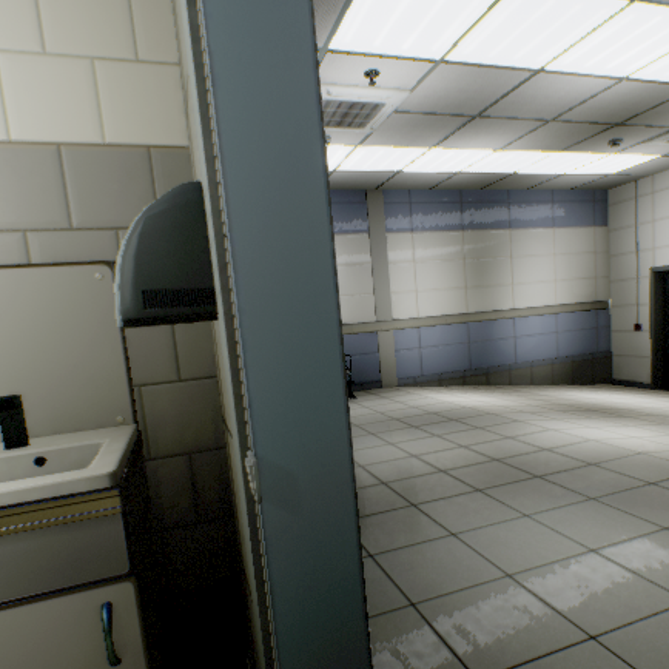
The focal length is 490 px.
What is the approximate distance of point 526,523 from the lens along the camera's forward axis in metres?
2.70

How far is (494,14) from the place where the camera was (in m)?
3.68

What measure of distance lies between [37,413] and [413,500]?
2390 millimetres

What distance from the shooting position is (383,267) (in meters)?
8.42

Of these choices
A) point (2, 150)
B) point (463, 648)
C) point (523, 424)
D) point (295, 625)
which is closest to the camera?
point (295, 625)

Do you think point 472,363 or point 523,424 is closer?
point 523,424

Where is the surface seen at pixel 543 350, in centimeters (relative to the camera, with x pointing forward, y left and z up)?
(946, -409, -34)

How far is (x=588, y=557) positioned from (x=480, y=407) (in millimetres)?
3884

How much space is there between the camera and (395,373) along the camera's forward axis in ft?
27.9

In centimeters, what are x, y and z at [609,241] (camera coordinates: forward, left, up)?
(986, -553, 183)

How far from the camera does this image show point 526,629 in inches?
70.5

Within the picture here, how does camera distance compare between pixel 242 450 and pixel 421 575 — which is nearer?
pixel 242 450

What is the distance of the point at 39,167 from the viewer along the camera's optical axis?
1557 mm

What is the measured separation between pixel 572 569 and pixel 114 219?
7.82 ft

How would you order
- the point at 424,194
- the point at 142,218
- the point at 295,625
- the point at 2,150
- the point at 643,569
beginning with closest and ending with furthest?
the point at 295,625, the point at 142,218, the point at 2,150, the point at 643,569, the point at 424,194

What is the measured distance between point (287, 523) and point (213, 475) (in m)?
0.79

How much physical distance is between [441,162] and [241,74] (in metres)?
6.68

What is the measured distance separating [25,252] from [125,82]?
1.98ft

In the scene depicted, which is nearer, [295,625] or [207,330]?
[295,625]

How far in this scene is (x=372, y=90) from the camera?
4667 millimetres

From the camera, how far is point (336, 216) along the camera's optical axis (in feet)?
27.0

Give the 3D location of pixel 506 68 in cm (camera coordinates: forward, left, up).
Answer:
(451, -152, 231)

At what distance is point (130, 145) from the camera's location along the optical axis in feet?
5.35
